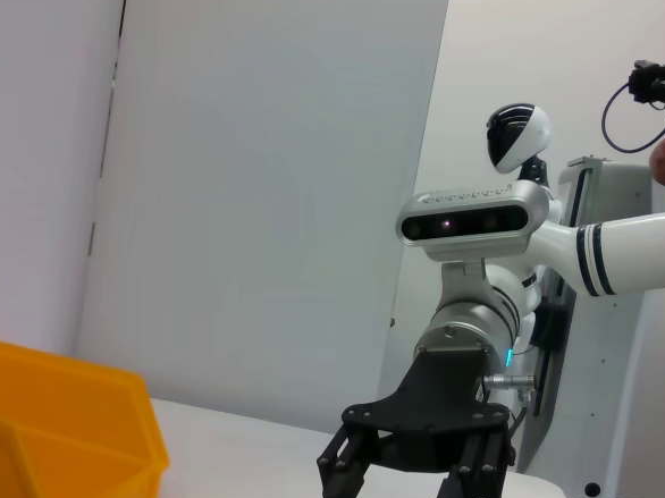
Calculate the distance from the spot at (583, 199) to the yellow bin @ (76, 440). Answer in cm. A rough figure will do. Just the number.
182

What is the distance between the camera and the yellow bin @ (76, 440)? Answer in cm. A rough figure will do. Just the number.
53

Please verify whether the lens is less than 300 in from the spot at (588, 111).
Yes.

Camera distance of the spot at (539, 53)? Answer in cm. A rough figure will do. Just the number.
266

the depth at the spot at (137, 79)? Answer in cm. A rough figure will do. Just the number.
88

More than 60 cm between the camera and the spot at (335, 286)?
Yes.

